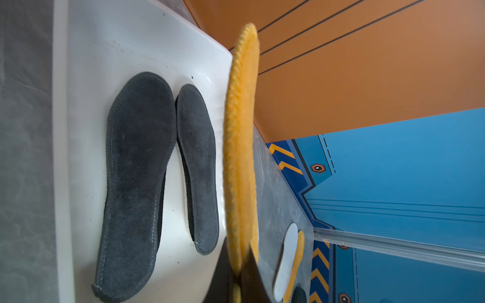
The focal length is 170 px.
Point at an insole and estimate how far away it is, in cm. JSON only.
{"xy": [196, 139], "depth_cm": 27.6}
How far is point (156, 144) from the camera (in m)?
0.23
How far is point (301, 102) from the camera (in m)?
0.41
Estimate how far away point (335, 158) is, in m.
0.49
